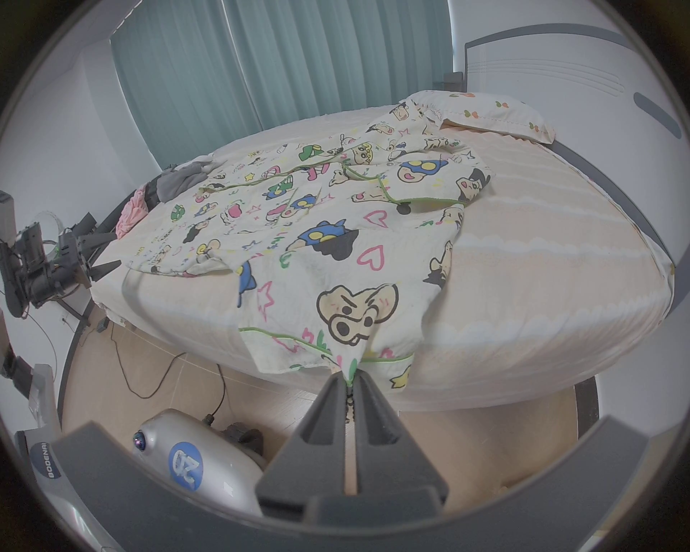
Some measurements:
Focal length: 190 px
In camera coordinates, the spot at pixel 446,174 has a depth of 0.16 m.
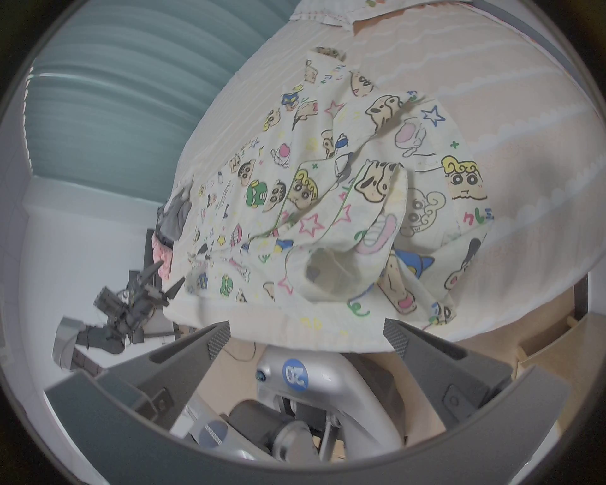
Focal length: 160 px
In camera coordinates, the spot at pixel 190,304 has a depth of 0.45 m.
